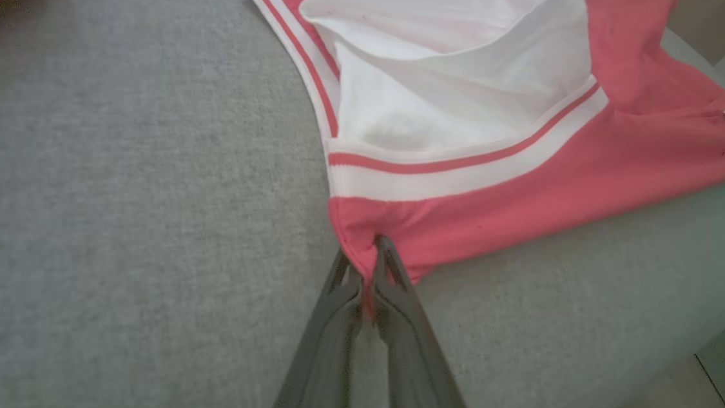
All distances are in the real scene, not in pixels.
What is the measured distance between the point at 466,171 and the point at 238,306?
3.79 inches

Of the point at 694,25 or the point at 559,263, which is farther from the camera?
the point at 694,25

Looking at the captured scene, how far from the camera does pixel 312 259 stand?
0.104 m

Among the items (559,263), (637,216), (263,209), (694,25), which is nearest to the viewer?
(263,209)

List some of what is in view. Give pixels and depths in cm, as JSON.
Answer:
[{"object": "garment", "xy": [470, 223], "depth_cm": 12.6}]

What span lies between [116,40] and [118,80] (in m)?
0.020

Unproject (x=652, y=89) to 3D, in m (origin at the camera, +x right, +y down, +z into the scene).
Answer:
(0.214, -0.085, 0.224)

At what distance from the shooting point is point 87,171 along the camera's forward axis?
0.092 meters

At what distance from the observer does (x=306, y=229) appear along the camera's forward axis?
0.107 meters

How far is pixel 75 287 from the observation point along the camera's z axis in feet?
0.263

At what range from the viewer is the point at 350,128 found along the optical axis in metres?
0.118

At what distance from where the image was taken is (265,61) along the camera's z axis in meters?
0.132

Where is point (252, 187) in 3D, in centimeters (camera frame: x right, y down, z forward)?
(-3.7, -0.5, 10.7)

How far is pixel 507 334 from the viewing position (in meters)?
0.121

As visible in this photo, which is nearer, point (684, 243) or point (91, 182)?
point (91, 182)

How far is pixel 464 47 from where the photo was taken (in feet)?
0.504

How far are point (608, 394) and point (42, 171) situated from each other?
0.238 metres

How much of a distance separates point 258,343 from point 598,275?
157mm
